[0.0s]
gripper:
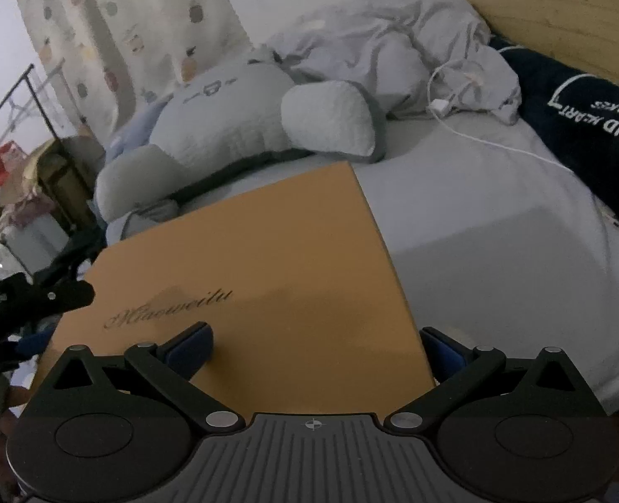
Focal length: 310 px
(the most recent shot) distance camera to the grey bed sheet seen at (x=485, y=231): 411 mm
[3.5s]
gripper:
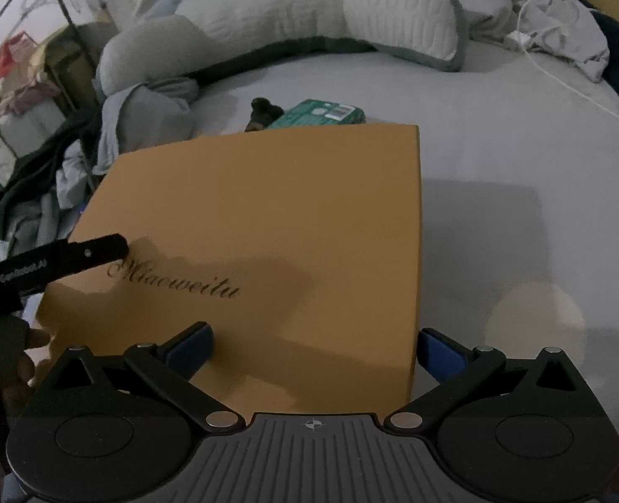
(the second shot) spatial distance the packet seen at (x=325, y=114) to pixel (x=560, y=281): 298 mm
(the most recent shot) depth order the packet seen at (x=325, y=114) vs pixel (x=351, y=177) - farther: the packet seen at (x=325, y=114)
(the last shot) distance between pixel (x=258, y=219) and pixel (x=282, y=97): 416 mm
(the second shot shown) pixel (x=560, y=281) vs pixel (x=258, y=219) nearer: pixel (x=258, y=219)
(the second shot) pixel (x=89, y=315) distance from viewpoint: 157 mm
